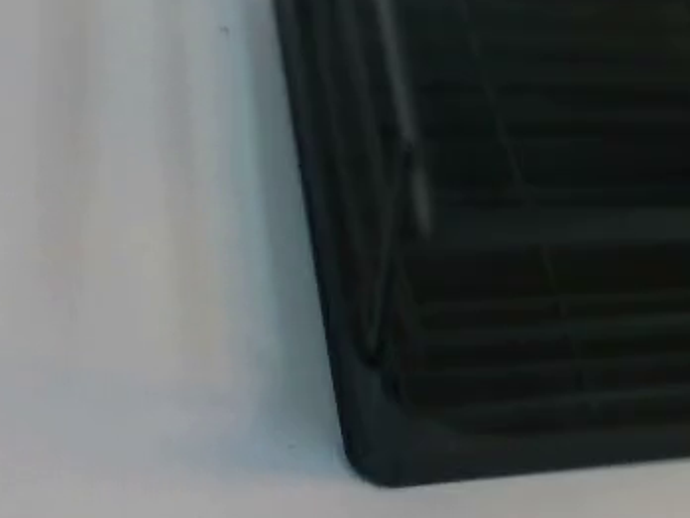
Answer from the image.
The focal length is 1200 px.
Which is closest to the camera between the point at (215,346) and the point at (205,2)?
The point at (215,346).
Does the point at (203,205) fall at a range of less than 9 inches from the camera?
No.
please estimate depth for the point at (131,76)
About 21.6 inches.
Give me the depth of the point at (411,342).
About 16.6 inches.
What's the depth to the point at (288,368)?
About 17.7 inches.
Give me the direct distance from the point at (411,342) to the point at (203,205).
About 4.9 inches.
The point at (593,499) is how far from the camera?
About 16.5 inches.
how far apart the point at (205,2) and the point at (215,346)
About 8.3 inches.
